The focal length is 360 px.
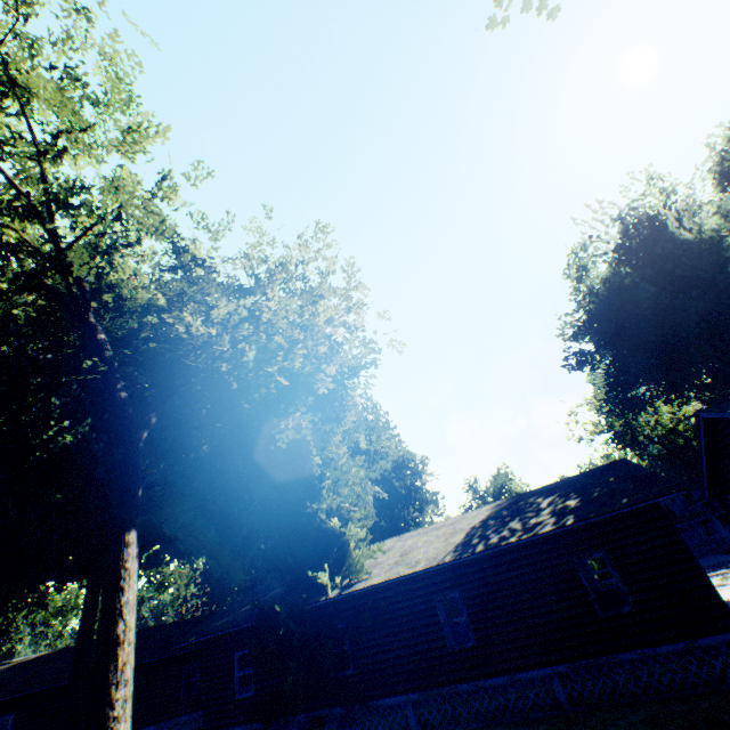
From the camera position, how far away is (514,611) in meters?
12.1

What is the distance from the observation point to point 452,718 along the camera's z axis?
1291 centimetres

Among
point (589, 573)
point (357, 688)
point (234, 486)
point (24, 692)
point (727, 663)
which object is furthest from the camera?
point (24, 692)

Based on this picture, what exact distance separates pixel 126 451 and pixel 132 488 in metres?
1.17

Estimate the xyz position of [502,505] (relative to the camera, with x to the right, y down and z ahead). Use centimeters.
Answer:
(639, 655, 1697)

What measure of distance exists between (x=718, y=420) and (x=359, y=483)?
15.2 m

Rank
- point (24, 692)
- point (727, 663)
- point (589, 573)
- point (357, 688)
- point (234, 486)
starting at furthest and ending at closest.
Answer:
1. point (24, 692)
2. point (589, 573)
3. point (234, 486)
4. point (357, 688)
5. point (727, 663)

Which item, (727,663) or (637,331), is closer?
(727,663)

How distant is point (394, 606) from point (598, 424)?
4851 cm

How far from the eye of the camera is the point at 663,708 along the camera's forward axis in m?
9.27

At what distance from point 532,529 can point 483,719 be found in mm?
6019

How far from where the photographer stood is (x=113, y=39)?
10.2 metres

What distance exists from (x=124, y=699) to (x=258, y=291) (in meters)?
13.7

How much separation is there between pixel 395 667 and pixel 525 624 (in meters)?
4.99

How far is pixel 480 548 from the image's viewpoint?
12.4 metres

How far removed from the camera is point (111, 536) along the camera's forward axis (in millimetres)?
14648

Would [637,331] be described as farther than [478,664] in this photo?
Yes

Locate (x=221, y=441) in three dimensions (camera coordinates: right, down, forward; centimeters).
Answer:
(-605, 325, 1542)

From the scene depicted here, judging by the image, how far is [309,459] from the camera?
17.0m

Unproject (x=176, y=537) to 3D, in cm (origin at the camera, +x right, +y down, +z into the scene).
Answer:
(-908, 831, 1755)

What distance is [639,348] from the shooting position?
24.2 meters

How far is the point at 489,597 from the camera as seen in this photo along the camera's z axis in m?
12.6

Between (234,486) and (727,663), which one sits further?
(234,486)
